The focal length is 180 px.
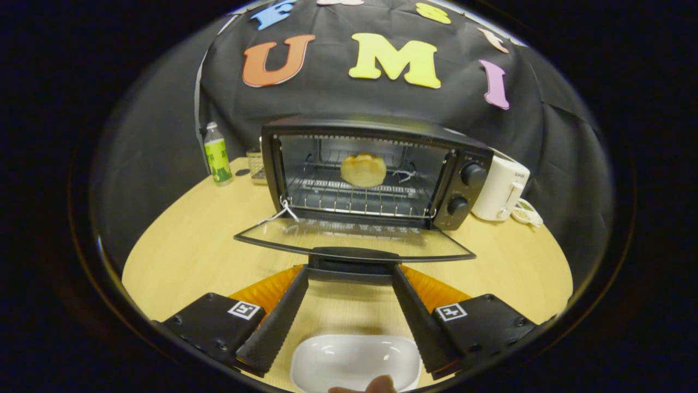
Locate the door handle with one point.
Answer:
(353, 255)

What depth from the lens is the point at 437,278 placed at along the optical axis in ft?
0.704

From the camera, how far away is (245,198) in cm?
36.3

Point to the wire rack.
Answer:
(354, 199)

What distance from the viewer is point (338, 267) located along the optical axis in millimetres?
149

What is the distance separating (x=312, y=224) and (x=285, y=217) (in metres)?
0.048

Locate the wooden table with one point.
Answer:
(186,250)

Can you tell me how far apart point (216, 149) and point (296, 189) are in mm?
278

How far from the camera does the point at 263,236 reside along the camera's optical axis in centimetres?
26.4

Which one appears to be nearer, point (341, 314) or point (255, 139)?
point (341, 314)

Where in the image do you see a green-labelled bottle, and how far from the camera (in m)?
(217, 153), 0.338 m

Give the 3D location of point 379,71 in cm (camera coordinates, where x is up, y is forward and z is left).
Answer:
(51.1, 43.6, -8.8)

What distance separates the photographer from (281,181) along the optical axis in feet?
0.811

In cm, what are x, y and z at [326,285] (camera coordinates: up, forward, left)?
(-11.9, 20.4, 3.4)

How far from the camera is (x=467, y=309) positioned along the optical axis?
0.060 meters

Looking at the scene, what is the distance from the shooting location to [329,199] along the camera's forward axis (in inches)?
12.07

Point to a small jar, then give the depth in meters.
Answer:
(254, 163), 0.374 meters

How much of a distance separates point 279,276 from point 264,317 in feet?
0.176

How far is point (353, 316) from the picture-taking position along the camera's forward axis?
166 millimetres

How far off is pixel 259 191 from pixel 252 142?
1.079 ft

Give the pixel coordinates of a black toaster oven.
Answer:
(375,169)

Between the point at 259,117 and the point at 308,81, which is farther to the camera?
the point at 259,117

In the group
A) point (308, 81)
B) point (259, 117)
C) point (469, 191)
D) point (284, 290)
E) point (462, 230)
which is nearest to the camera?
point (284, 290)
